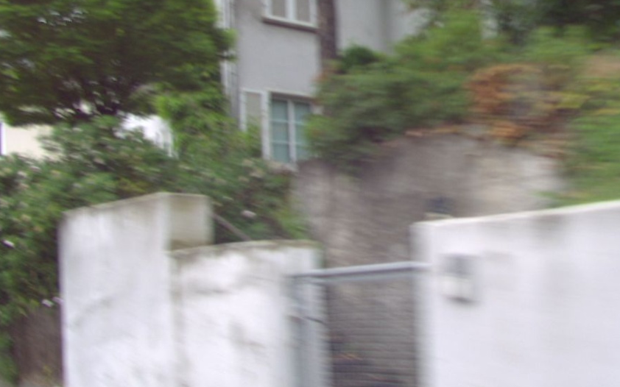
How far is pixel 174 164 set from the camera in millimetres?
8662

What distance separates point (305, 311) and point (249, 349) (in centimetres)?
45

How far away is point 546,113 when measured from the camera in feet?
17.8

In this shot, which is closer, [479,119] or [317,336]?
[317,336]

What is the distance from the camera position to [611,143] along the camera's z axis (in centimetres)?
447

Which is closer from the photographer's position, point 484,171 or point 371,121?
point 484,171

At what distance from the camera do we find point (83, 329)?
268 inches

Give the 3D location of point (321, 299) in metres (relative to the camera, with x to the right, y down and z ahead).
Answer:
(0.08, 0.65, 4.67)

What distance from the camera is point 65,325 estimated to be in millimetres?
7002

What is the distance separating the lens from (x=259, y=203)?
9773mm

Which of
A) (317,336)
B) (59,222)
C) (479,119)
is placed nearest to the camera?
(317,336)

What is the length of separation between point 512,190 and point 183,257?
2535 millimetres

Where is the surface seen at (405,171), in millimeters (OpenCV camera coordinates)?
(836, -181, 6402)

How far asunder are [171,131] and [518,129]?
1029 cm

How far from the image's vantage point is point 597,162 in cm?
417

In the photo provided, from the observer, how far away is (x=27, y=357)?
302 inches

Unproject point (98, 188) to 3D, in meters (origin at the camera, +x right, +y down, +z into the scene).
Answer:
(-2.02, -0.03, 7.47)

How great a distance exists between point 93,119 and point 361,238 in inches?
138

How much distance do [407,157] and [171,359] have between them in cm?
255

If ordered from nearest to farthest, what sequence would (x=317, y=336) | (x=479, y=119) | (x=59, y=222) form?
(x=317, y=336)
(x=479, y=119)
(x=59, y=222)

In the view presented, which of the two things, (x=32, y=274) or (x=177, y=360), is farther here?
(x=32, y=274)

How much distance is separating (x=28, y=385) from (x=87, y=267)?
5.86 feet

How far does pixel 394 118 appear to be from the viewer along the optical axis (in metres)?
6.75
